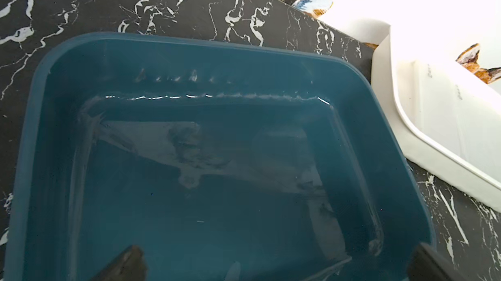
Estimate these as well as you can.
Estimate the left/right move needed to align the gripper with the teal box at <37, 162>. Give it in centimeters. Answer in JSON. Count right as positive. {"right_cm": -15.3}
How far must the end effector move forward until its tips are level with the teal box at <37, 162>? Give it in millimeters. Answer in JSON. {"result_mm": 76}
